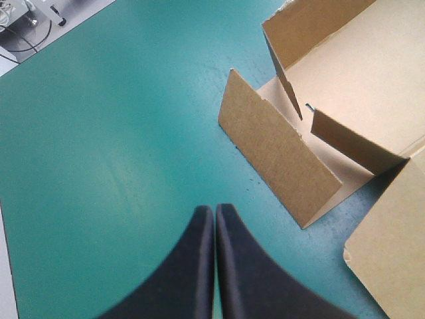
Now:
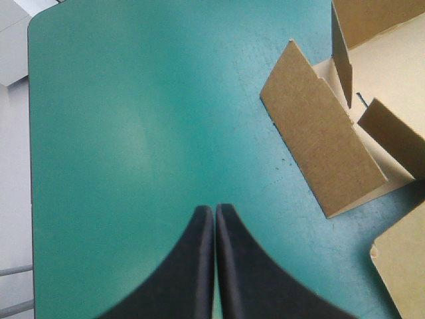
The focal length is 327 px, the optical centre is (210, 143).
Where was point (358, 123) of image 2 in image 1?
[311, 132]
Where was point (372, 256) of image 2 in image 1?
[346, 260]
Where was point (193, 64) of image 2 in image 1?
[151, 104]
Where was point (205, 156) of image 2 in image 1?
[177, 190]
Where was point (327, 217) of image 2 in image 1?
[302, 228]
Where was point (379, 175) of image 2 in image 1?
[334, 180]
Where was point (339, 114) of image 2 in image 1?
[287, 129]
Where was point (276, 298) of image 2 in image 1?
on the gripper
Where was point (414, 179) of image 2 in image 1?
[373, 175]
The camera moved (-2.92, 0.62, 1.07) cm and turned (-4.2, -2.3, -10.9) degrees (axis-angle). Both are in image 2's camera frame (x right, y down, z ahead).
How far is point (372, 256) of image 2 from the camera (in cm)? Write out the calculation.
Same point in image 1: (346, 260)
Lens distortion: small
Corrected for the turn = (346, 260) rotated by (4.2, 2.3, 10.9) degrees = (336, 260)
Disparity in x = 336 - 372 = -36 px
Pixels from centre = 336 - 210 = 126 px
Depth = (focal length * move right - pixels from centre * move ahead) / disparity = (327 * (-2.92) - 126 * 1.07) / (-36) = (-954.84 - 134.82) / (-36) = -1089.66 / (-36) = 30.3 cm
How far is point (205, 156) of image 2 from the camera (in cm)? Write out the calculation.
Same point in image 1: (177, 190)
Lens distortion: small
Corrected for the turn = (177, 190) rotated by (4.2, 2.3, 10.9) degrees = (184, 160)
Disparity in x = 184 - 205 = -21 px
Pixels from centre = 184 - 210 = -26 px
Depth = (focal length * move right - pixels from centre * move ahead) / disparity = (327 * (-2.92) - (-26) * 1.07) / (-21) = (-954.84 - (-27.82)) / (-21) = -927.02 / (-21) = 44.1 cm
